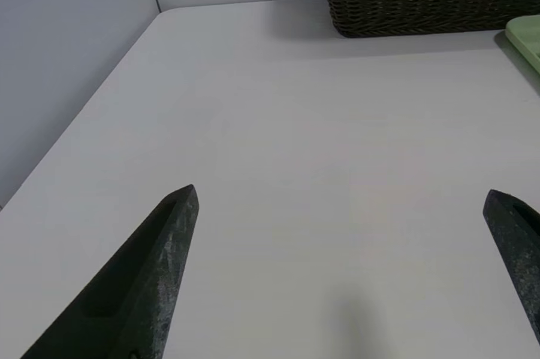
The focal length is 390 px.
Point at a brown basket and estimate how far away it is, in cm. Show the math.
Position in the image: (370, 15)
Edges: (331, 15), (524, 15)
Apparent size = 524 - 331 = 193 px
Physical size ~ 20.8 cm
Distance = focal length * physical size / apparent size = 390 * 20.8 / 193 = 42.0 cm
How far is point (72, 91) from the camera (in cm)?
37.6
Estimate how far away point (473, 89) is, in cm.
33.5
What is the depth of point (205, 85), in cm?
37.9
